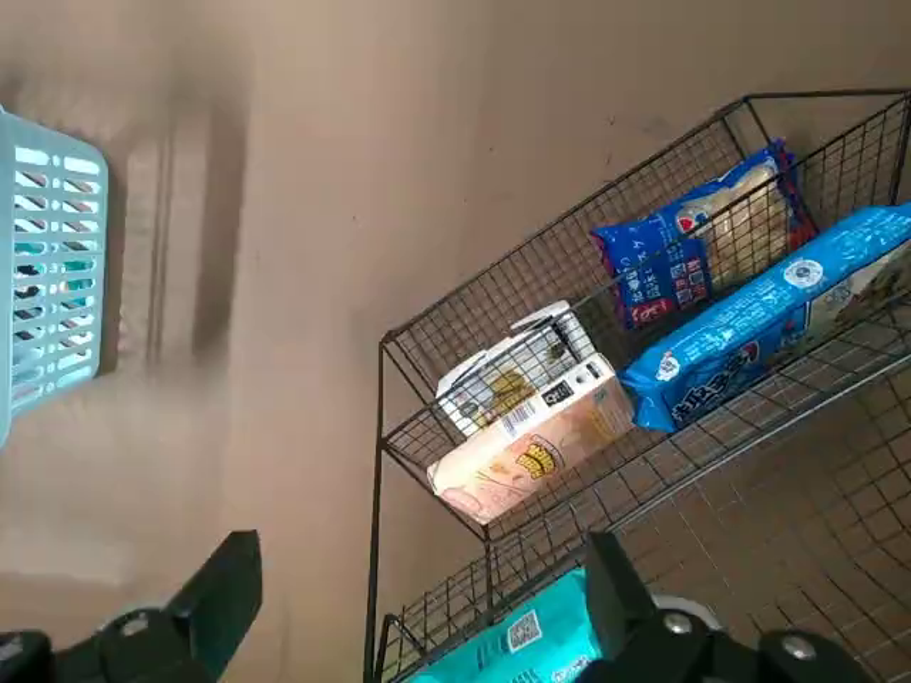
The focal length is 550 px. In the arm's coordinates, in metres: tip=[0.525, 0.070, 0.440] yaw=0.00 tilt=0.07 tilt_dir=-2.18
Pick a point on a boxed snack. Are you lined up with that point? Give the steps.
Boxed snack: pixel (533, 414)
Where the gripper would land: (466, 326)
Gap right in the image ~ 0.052 m
Gap up in the image ~ -0.036 m
Image right, in the arm's axes = (cos(yaw), sin(yaw)) = (cos(0.00), sin(0.00)) = (1.000, 0.000)
Image up, in the arm's axes = (-sin(yaw), cos(yaw)) = (0.000, 1.000)
Move = gap right * image right + gap up * image up = 0.052 * (1.000, 0.000) + (-0.036) * (0.000, 1.000) = (0.052, -0.036) m
Target = tip + move = (0.525, 0.070) + (0.052, -0.036) = (0.577, 0.034) m
Distance to move = sqrt(0.052**2 + (-0.036)**2) = 0.063 m
Lined up (within 0.02 m)? 0.063 >= 0.02, so no
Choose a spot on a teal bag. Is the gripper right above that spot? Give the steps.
Teal bag: pixel (513, 641)
Where the gripper would land: (466, 326)
Gap right in the image ~ 0.029 m
Gap up in the image ~ -0.083 m
Image right, in the arm's axes = (cos(yaw), sin(yaw)) = (cos(0.00), sin(0.00)) = (1.000, 0.000)
Image up, in the arm's axes = (-sin(yaw), cos(yaw)) = (0.000, 1.000)
Move = gap right * image right + gap up * image up = 0.029 * (1.000, 0.000) + (-0.083) * (0.000, 1.000) = (0.029, -0.083) m
Target = tip + move = (0.525, 0.070) + (0.029, -0.083) = (0.554, -0.013) m
Distance to move = sqrt(0.029**2 + (-0.083)**2) = 0.088 m
Lined up (within 0.02 m)? 0.088 >= 0.02, so no
